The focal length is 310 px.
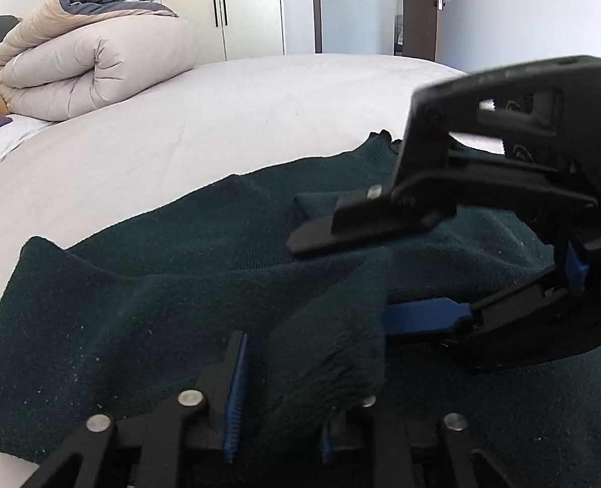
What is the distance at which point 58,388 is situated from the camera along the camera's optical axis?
109 mm

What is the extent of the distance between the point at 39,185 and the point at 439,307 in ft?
1.633

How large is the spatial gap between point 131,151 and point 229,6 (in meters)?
2.403

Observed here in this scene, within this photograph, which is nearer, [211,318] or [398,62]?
[211,318]

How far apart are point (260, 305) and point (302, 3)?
319.5cm

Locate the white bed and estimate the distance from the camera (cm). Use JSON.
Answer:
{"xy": [183, 132], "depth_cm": 40.4}

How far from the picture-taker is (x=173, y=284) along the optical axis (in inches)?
6.06

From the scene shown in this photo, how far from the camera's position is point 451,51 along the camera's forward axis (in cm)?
182.4

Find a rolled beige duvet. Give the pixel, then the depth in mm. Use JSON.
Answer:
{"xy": [93, 66], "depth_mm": 693}

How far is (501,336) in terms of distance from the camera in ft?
0.330

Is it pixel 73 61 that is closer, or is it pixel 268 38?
pixel 73 61

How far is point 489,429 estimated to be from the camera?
100 millimetres

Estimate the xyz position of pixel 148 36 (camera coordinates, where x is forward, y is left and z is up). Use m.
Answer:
(0.768, 0.480, 0.698)

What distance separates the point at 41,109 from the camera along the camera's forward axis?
2.313 ft

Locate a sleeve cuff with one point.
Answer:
(330, 364)

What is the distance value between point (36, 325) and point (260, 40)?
8.864 ft

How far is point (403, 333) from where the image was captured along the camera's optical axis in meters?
0.126

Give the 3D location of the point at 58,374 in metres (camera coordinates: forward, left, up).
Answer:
(0.115, 0.126, -0.067)

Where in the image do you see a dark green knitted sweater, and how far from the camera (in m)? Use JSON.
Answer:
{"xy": [153, 309], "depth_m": 0.141}

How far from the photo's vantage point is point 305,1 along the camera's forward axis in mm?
2332

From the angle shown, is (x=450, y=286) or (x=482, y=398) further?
(x=450, y=286)
